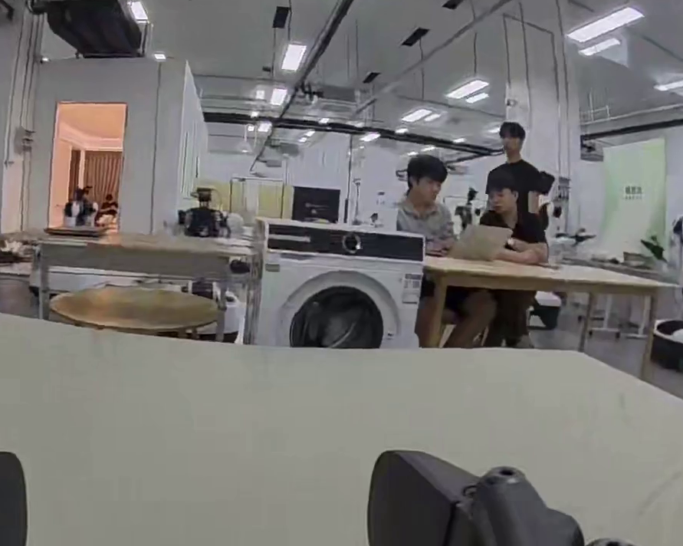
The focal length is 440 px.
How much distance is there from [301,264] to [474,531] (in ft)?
4.578

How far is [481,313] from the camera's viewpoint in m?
2.354

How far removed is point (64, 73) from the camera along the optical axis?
16.455ft

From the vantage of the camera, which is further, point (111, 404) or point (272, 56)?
point (272, 56)

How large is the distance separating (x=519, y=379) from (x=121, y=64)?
647.3cm

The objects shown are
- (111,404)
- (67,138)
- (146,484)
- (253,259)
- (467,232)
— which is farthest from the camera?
(67,138)

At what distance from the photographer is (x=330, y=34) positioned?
19.734 feet

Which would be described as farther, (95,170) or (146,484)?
(95,170)

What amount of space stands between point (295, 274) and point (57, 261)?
34.68 inches

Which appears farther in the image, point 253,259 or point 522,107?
point 522,107

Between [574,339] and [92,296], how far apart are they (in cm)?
425.4

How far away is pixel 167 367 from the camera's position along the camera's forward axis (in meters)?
0.753

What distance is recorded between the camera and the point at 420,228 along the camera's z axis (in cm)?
245.3

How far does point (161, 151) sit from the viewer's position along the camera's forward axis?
5.721m

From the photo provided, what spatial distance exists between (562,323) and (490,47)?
506.1cm

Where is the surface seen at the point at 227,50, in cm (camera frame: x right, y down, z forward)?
(-199.3, -435.9, 762.6)

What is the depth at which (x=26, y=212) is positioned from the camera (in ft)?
16.712

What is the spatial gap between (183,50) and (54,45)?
2801 millimetres

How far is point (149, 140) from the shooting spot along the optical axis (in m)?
5.638

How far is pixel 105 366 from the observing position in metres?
0.690

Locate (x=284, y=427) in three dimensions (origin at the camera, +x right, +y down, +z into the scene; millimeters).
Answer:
(-73, 222, 604)

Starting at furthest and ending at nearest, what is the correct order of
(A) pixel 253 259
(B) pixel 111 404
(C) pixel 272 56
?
1. (C) pixel 272 56
2. (A) pixel 253 259
3. (B) pixel 111 404

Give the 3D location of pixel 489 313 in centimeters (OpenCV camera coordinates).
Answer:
(82.5, 21.7, 237.5)
